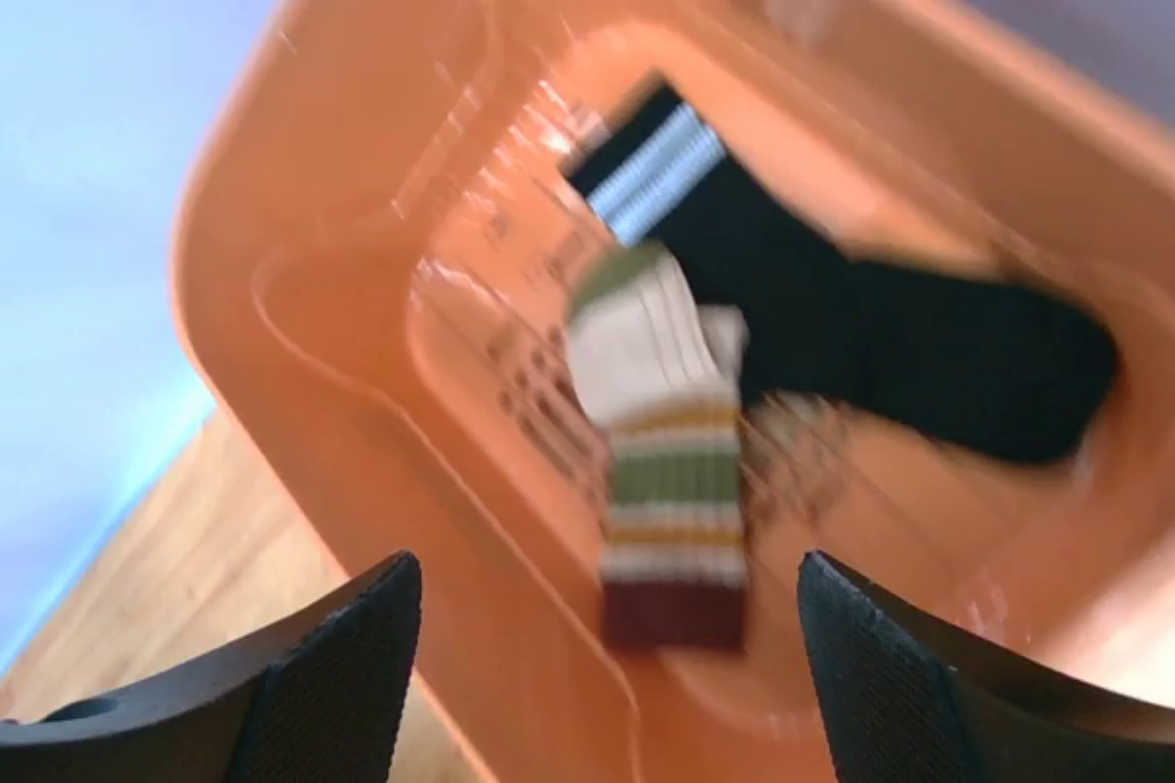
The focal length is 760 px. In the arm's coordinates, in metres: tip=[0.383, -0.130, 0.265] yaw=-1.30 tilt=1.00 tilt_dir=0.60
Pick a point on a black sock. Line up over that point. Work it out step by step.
Black sock: at (996, 370)
Where the gripper would land: (825, 535)
Gap right in the image ~ 0.070 m
Gap up in the image ~ 0.067 m
Image right, in the arm's axes = (cos(yaw), sin(yaw)) = (cos(-1.30), sin(-1.30)) = (0.267, -0.964)
Image up, in the arm's axes = (-sin(yaw), cos(yaw)) = (0.964, 0.267)
Move = gap right * image right + gap up * image up = 0.070 * (0.267, -0.964) + 0.067 * (0.964, 0.267) = (0.083, -0.050) m
New position = tip + move = (0.383, -0.130) + (0.083, -0.050) = (0.466, -0.180) m
Length of the move = sqrt(0.083**2 + (-0.050)**2) = 0.097 m
Lined up already (within 0.02 m)? 0.097 >= 0.02, so no
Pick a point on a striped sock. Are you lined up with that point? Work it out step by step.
Striped sock: at (652, 360)
Where the gripper would land: (825, 535)
Gap right in the image ~ -0.079 m
Gap up in the image ~ 0.083 m
Image right, in the arm's axes = (cos(yaw), sin(yaw)) = (cos(-1.30), sin(-1.30)) = (0.267, -0.964)
Image up, in the arm's axes = (-sin(yaw), cos(yaw)) = (0.964, 0.267)
Move = gap right * image right + gap up * image up = -0.079 * (0.267, -0.964) + 0.083 * (0.964, 0.267) = (0.059, 0.098) m
New position = tip + move = (0.383, -0.130) + (0.059, 0.098) = (0.442, -0.032) m
Length of the move = sqrt(0.059**2 + 0.098**2) = 0.114 m
Lined up (within 0.02 m)? 0.114 >= 0.02, so no
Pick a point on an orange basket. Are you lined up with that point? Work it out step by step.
Orange basket: at (383, 235)
Where the gripper would land: (825, 535)
Gap right in the image ~ -0.234 m
Gap up in the image ~ 0.166 m
Image right, in the arm's axes = (cos(yaw), sin(yaw)) = (cos(-1.30), sin(-1.30)) = (0.267, -0.964)
Image up, in the arm's axes = (-sin(yaw), cos(yaw)) = (0.964, 0.267)
Move = gap right * image right + gap up * image up = -0.234 * (0.267, -0.964) + 0.166 * (0.964, 0.267) = (0.098, 0.270) m
New position = tip + move = (0.383, -0.130) + (0.098, 0.270) = (0.481, 0.140) m
Length of the move = sqrt(0.098**2 + 0.270**2) = 0.287 m
Lined up (within 0.02 m)? 0.287 >= 0.02, so no
